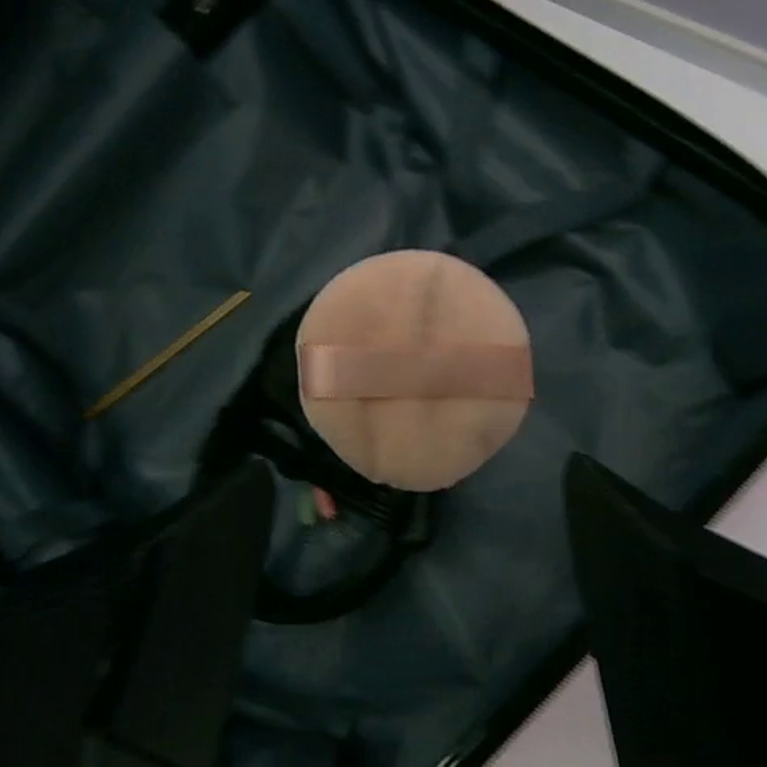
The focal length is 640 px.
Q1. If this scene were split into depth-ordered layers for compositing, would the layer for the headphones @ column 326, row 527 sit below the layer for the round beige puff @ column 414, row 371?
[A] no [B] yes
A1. [B]

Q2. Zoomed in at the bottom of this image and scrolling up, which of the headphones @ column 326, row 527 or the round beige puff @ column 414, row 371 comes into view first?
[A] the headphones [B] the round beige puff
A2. [A]

